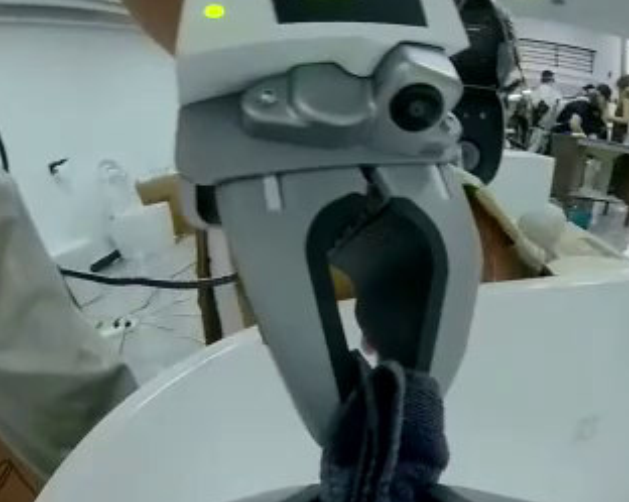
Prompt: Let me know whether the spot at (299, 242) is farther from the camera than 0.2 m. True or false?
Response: false

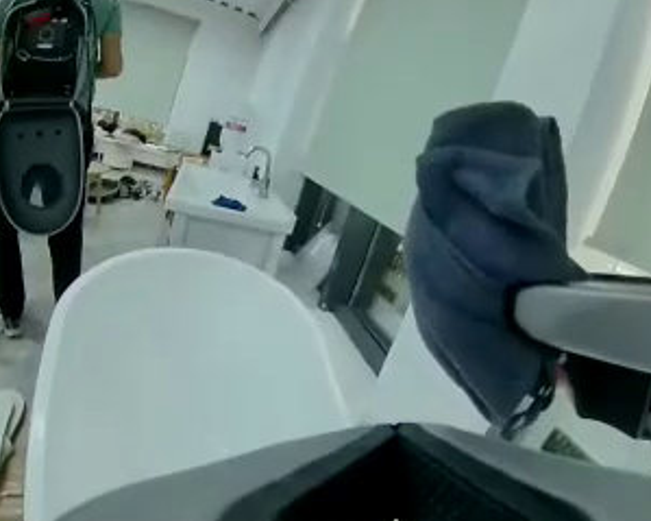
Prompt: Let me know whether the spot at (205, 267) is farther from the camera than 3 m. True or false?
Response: false

